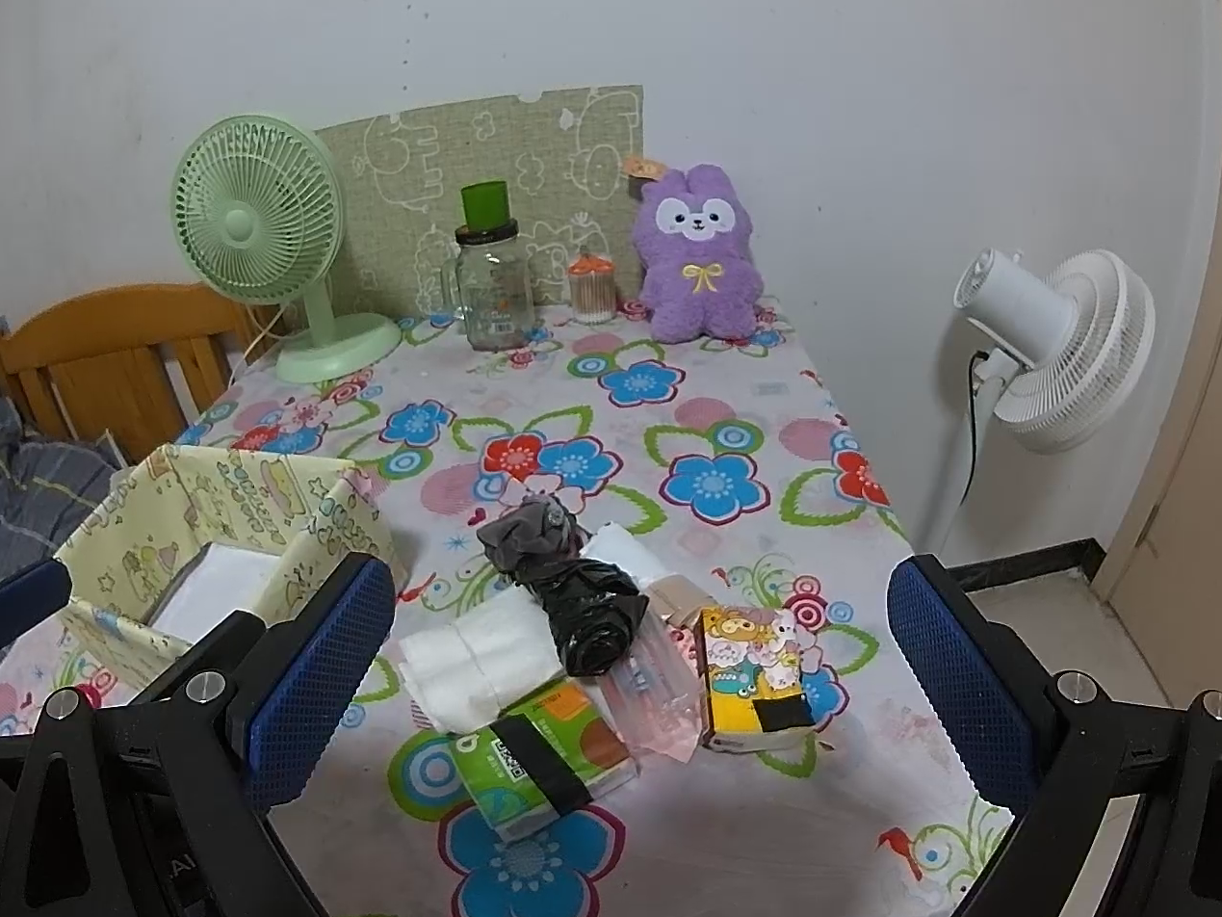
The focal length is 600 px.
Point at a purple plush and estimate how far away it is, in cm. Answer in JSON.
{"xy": [690, 226], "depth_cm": 64.8}
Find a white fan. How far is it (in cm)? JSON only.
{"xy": [1076, 335], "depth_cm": 58.5}
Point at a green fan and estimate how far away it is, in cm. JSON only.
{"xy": [257, 205], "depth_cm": 48.5}
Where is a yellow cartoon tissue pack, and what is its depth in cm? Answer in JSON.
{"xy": [749, 648], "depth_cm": 26.8}
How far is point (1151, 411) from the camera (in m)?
0.91
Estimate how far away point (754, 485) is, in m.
0.43
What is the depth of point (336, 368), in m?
0.64
